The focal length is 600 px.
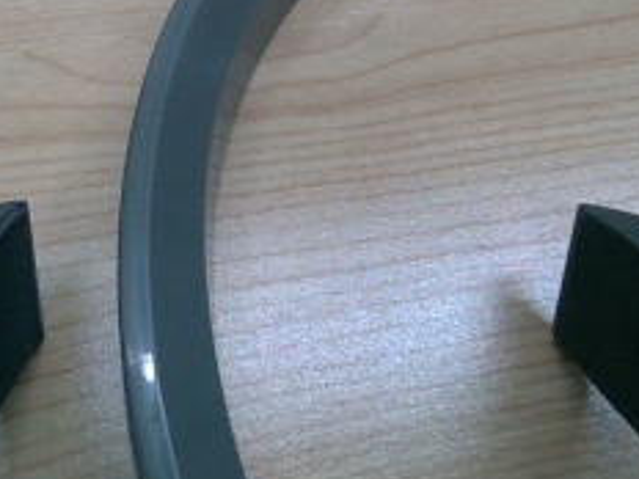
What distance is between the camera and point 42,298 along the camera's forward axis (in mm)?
99

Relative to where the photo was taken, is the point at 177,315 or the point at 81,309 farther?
the point at 81,309

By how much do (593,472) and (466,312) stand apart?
3.0 cm

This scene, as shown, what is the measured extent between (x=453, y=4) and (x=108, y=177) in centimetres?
8.5

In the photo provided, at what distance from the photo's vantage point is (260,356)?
0.325 feet

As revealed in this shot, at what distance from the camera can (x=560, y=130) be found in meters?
0.12

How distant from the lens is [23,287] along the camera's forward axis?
0.266 feet

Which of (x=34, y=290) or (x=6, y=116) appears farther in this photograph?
(x=6, y=116)

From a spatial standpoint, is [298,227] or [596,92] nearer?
[298,227]

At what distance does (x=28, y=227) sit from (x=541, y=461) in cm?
8.5

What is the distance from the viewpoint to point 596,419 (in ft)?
0.34

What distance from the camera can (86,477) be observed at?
8.9 centimetres

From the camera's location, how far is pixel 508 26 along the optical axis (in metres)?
0.14

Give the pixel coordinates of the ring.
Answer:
(163, 295)

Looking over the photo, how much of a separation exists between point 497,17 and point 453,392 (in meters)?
0.08

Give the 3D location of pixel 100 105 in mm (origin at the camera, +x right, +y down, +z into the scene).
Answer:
(-44, -27, 116)

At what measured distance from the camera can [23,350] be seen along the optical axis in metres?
0.09

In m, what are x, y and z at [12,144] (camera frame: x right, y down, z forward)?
(-0.060, -0.019, 0.110)
